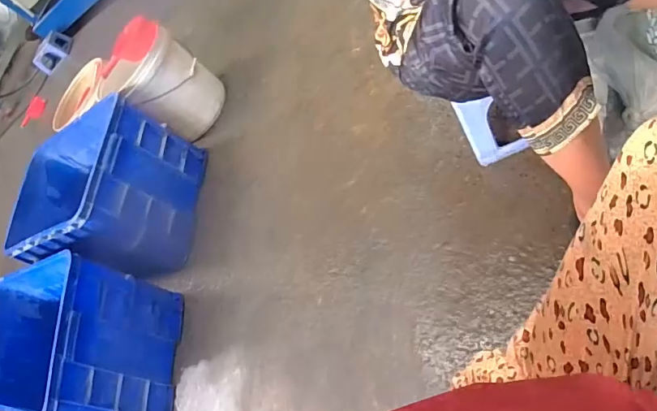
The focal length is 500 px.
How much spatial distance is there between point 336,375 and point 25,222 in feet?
4.26

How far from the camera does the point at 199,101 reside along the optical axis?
1.54 m

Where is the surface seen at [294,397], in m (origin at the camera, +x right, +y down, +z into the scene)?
(-0.074, 0.400, 0.992)

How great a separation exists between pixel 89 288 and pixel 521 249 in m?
0.97

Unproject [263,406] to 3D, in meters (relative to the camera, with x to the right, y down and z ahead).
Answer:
(-0.147, 0.439, 1.028)

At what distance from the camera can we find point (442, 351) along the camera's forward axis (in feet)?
2.85

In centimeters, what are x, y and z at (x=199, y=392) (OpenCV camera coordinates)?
(-32.7, 46.0, 115.6)

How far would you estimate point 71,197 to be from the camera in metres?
1.72

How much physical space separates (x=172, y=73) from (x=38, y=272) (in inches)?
27.68

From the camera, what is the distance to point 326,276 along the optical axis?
108.4 cm

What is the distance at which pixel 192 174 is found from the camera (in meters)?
1.48

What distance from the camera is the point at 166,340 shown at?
1259mm

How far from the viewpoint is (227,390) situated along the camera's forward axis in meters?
1.11

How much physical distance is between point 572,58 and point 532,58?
53 millimetres

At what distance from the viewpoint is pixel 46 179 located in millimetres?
1670

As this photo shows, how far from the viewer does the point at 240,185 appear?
138.2 centimetres

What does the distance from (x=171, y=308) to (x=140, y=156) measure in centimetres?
43.0
